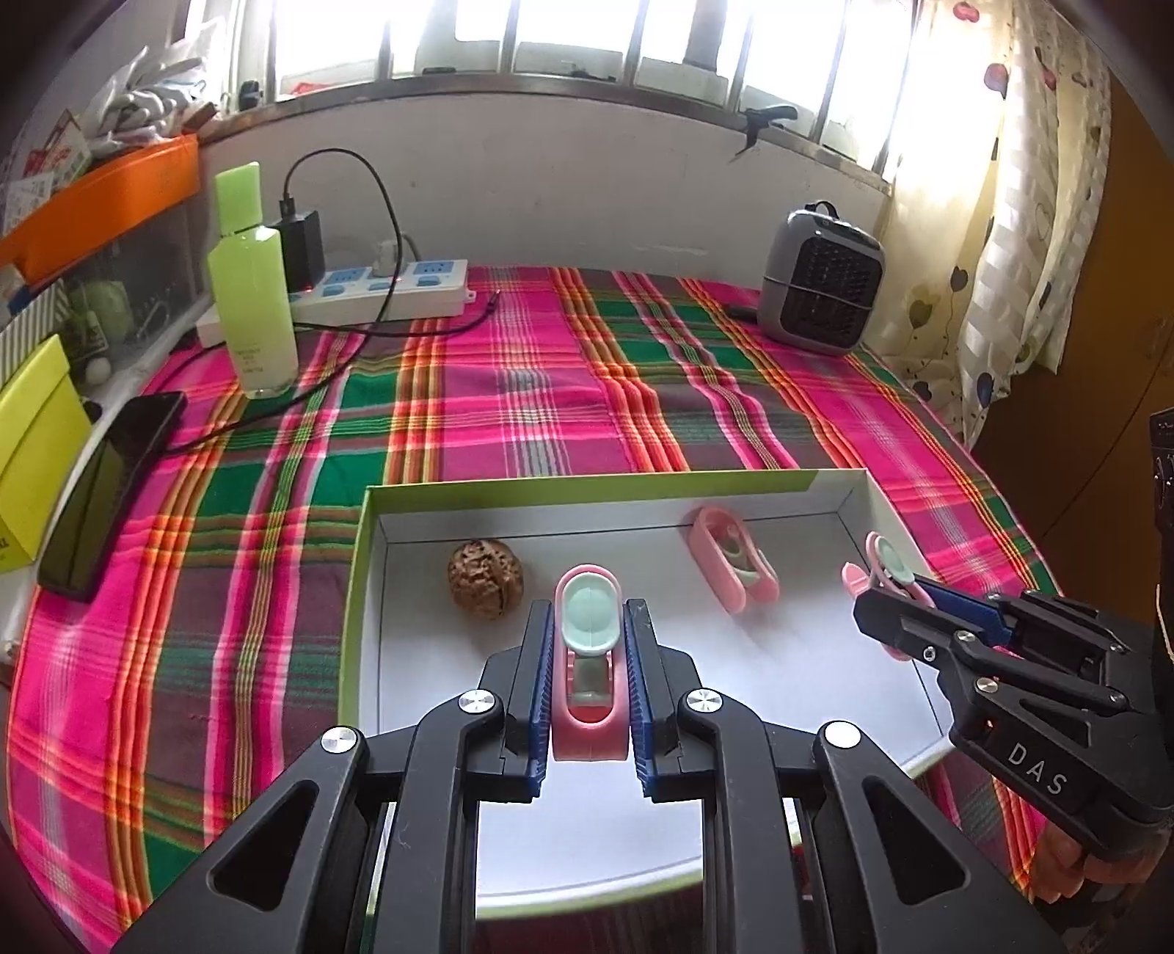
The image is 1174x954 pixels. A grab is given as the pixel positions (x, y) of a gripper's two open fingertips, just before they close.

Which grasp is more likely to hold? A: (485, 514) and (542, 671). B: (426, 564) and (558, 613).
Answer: B

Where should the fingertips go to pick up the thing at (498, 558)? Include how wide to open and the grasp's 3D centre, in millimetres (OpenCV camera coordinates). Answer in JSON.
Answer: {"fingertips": [[424, 595], [550, 585]], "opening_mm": 50, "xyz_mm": [-38, 36, 170]}

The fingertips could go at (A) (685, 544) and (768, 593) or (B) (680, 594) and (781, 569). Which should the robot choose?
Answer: B

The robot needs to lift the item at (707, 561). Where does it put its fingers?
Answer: [[660, 580], [779, 552]]

